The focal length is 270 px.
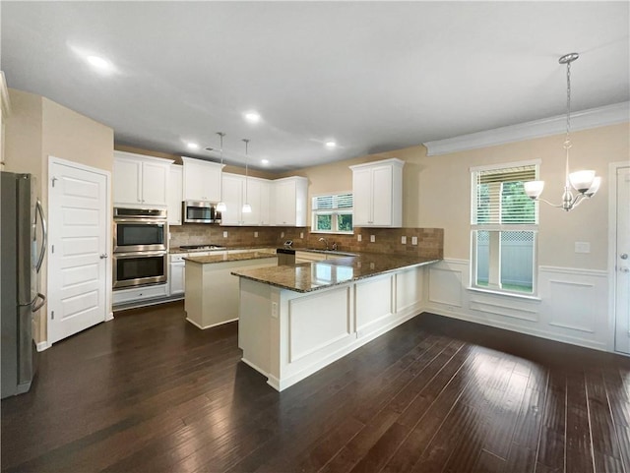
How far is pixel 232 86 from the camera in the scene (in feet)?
8.52

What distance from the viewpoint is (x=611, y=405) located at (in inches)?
83.8

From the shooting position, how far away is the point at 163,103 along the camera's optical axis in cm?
299

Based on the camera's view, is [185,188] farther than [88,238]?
Yes

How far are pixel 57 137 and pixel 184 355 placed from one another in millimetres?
2826

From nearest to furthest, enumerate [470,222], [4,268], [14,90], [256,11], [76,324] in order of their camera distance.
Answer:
1. [256,11]
2. [4,268]
3. [14,90]
4. [76,324]
5. [470,222]

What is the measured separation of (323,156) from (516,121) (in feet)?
9.87

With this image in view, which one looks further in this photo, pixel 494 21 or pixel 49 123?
pixel 49 123

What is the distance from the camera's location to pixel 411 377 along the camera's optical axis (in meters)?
2.52

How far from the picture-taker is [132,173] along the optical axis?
4.39 meters

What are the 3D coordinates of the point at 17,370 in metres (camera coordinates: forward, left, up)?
(2.17, 2.37, -1.06)

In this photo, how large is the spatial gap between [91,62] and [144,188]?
8.36 ft

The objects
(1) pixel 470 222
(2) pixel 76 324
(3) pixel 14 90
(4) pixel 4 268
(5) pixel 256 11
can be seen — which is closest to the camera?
(5) pixel 256 11

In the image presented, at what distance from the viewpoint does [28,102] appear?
2.81 meters

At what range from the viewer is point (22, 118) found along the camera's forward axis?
2809mm

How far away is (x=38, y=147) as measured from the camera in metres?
2.91

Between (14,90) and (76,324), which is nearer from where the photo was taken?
(14,90)

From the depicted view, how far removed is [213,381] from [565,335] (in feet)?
13.3

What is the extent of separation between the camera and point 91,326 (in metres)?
3.55

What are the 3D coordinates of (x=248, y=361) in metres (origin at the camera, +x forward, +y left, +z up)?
(2.69, 0.65, -1.23)

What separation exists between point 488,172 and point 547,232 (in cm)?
108

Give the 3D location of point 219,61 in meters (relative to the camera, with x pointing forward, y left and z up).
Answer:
(2.21, 0.77, 1.41)

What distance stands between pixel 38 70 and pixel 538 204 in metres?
5.50
